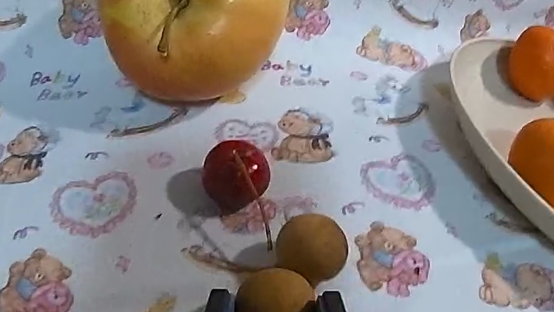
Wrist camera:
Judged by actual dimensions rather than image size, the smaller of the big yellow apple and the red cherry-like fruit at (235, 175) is the red cherry-like fruit.
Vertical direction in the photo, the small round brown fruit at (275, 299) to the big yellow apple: up.
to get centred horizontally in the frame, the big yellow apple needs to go right.
